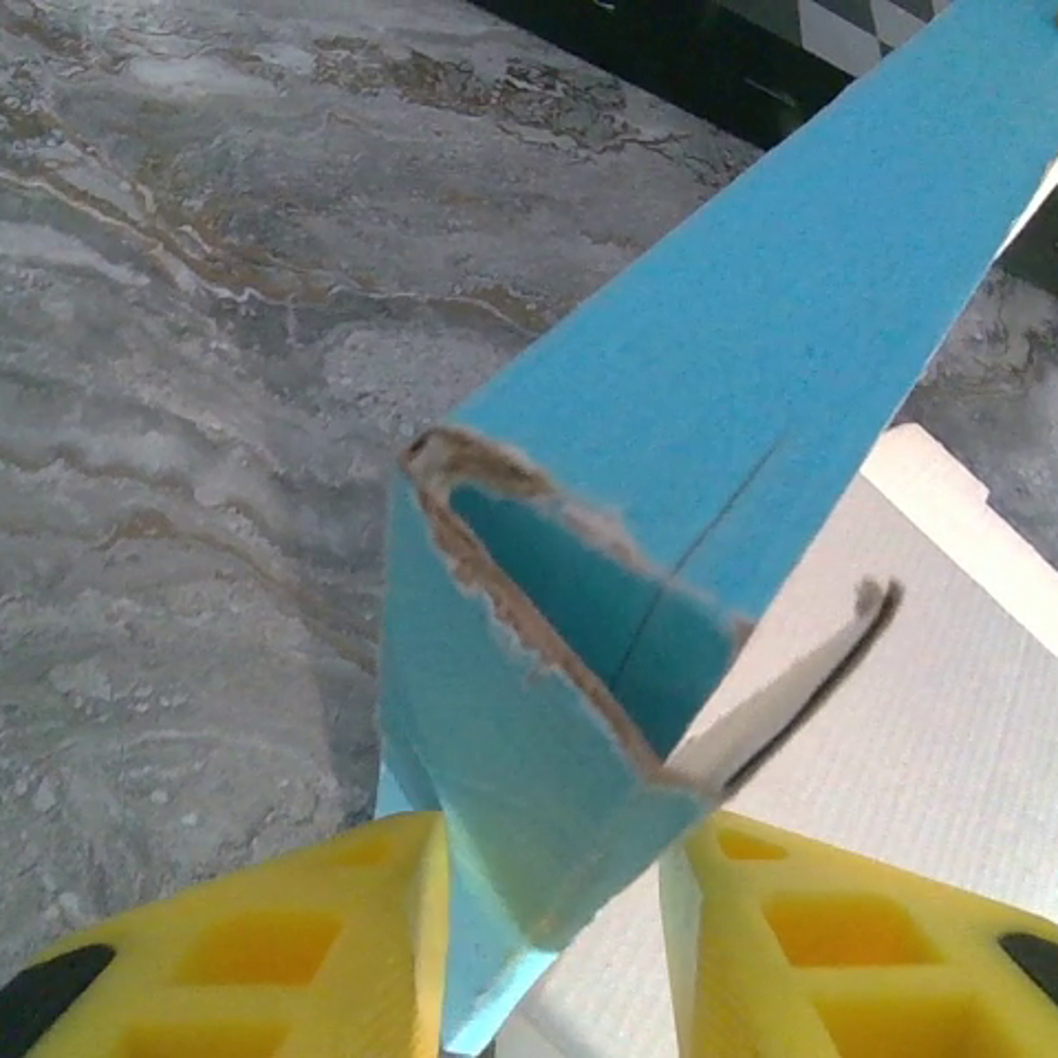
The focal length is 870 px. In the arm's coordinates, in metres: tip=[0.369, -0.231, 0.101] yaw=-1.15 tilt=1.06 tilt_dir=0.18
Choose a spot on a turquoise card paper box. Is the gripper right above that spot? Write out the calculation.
Turquoise card paper box: pixel (598, 527)
Where the gripper would land: (368, 943)
Offset right in the image ≈ -0.016 m (measured parallel to the ground, though from here the point appears right of the landing spot)
Offset up in the image ≈ 0.013 m
Image right, in the arm's axes = (cos(yaw), sin(yaw)) = (cos(-1.15), sin(-1.15)) = (0.408, -0.913)
Image up, in the arm's axes = (-sin(yaw), cos(yaw)) = (0.913, 0.408)
Move = offset right × image right + offset up × image up = -0.016 × (0.408, -0.913) + 0.013 × (0.913, 0.408) = (0.005, 0.020) m
Goal = tip + move = (0.369, -0.231) + (0.005, 0.020) = (0.374, -0.211) m
Length of the move = √(0.005² + 0.020²) = 0.021 m
Lined up (within 0.02 m)? 0.021 ≥ 0.02, so no
